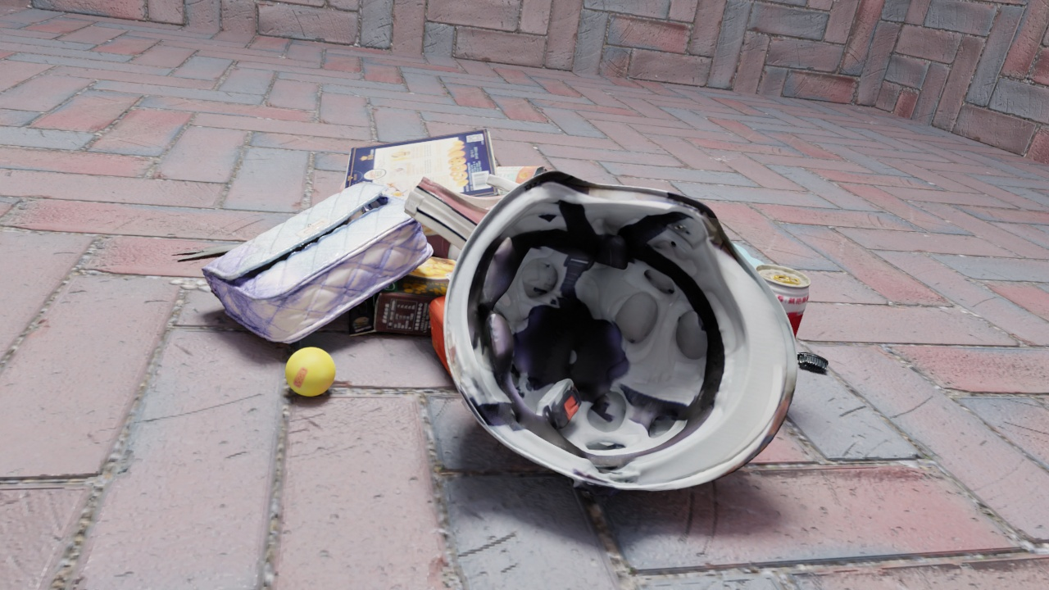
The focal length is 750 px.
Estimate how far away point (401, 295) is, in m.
0.754
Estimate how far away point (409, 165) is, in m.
0.886
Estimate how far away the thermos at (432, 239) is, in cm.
96.7
